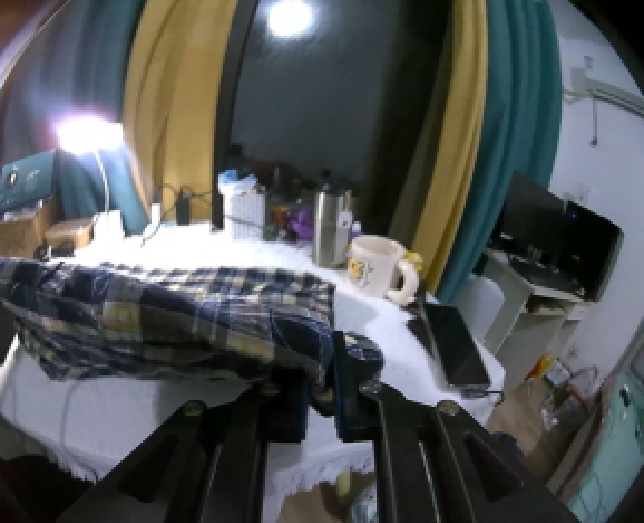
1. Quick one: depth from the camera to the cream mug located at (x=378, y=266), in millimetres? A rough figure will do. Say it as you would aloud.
Three hundred ninety-seven millimetres
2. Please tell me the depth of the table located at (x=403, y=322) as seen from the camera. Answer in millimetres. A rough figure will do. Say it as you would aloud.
Three hundred sixty-five millimetres
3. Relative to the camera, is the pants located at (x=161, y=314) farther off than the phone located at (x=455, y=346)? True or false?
False
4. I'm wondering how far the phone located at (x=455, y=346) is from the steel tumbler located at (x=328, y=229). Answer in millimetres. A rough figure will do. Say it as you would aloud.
Three hundred two millimetres
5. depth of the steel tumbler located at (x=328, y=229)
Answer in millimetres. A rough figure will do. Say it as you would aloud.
Four hundred sixty-four millimetres
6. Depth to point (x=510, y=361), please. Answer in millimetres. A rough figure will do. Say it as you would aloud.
One thousand eighty-one millimetres
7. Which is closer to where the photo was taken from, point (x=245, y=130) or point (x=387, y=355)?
Point (x=387, y=355)
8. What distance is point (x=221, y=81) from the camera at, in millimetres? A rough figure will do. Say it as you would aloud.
Four hundred sixteen millimetres
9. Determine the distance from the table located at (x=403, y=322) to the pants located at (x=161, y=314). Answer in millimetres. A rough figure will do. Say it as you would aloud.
Three hundred forty-eight millimetres
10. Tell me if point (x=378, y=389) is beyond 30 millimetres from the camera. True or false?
True
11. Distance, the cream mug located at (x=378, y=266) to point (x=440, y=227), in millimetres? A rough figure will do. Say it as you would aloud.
Three hundred seventy-four millimetres
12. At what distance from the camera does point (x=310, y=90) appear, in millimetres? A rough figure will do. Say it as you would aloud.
Five hundred sixty-three millimetres
